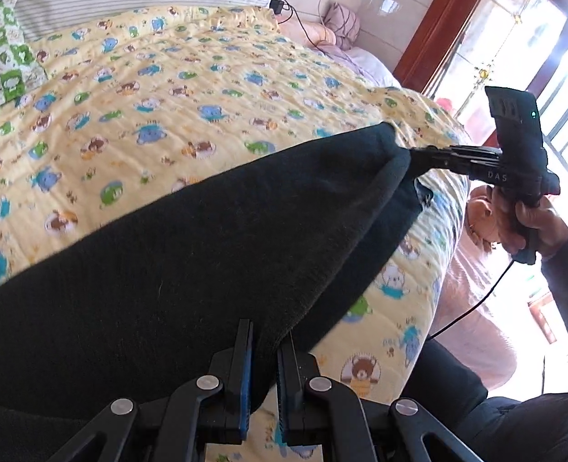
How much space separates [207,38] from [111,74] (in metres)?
0.246

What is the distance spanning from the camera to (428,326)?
0.223 meters

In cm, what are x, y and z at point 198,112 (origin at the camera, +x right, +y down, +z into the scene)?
(-9.2, -13.4, 28.3)

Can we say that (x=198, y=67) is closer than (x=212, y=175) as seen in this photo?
No

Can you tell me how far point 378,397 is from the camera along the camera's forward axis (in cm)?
16.7

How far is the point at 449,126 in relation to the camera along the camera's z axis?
46.1 cm

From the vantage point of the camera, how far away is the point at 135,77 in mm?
295

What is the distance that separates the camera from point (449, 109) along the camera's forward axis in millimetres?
1716

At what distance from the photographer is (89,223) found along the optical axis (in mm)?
185

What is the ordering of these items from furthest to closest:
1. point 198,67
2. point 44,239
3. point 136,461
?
point 198,67 > point 44,239 > point 136,461

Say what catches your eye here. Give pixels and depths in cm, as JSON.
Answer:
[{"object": "black pants", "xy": [188, 260], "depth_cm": 15.1}, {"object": "yellow cartoon-print bed", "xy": [179, 87], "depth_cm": 30.8}]

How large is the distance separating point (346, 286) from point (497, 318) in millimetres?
1137

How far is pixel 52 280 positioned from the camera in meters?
0.123

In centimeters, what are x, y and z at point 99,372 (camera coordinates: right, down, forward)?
(-9.4, 7.1, 10.7)

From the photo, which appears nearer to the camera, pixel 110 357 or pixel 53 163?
pixel 110 357

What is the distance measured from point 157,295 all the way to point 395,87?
1.902 ft

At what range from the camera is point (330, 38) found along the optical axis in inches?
45.66

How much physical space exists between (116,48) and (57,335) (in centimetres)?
46.4
